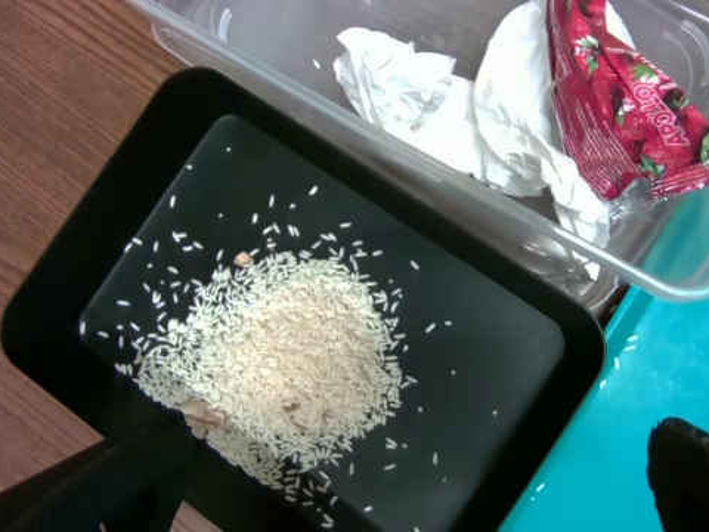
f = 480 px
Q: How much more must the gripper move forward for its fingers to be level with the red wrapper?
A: Approximately 14 centimeters.
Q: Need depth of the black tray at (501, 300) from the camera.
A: The depth is 27 centimeters.
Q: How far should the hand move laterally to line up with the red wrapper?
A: 10 centimeters to the right to line up with the red wrapper.
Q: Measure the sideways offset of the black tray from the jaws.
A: 4 centimeters to the right, approximately.
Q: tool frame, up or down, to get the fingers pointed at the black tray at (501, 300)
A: In the gripper's frame, pointing straight at the black tray at (501, 300) requires the gripper to move down.
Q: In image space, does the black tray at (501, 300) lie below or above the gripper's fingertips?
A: The black tray at (501, 300) appears above the gripper's fingertips in the frame.
